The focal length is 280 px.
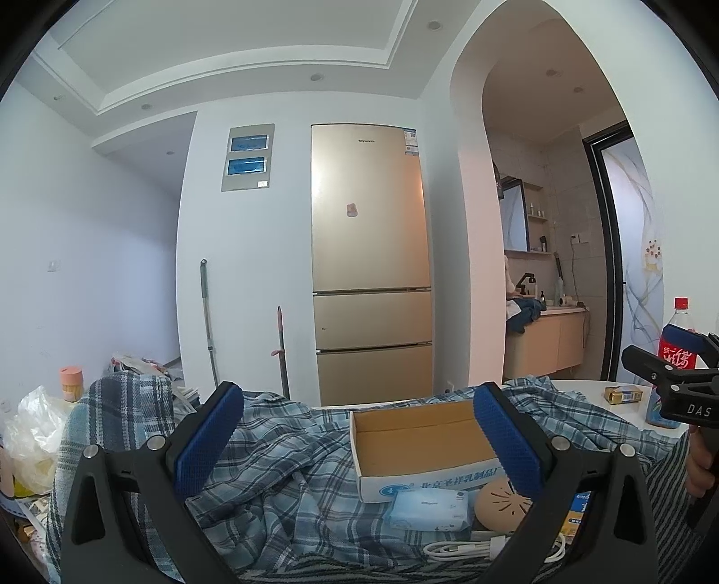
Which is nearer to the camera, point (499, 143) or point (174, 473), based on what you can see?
point (174, 473)

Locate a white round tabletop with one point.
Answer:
(580, 387)

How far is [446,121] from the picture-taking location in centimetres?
137.0

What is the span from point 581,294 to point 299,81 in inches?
104.61

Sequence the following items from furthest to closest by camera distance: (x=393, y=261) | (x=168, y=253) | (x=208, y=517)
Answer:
1. (x=168, y=253)
2. (x=393, y=261)
3. (x=208, y=517)

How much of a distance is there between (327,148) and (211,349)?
4.419 feet

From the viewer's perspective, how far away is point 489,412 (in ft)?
0.293

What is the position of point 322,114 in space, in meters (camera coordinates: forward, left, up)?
(1.615, 0.261, 1.339)

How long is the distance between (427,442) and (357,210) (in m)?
1.008

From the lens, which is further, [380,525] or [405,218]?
[405,218]

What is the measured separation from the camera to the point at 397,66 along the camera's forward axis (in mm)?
1342

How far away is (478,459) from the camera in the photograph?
0.302 meters

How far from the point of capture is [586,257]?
1589 millimetres

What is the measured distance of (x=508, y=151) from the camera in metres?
1.827

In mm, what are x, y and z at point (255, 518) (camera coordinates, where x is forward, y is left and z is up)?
(185, 96, -200)

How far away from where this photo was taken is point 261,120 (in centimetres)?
154.7

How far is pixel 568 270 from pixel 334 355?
1995 mm

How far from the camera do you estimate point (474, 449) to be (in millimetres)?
333
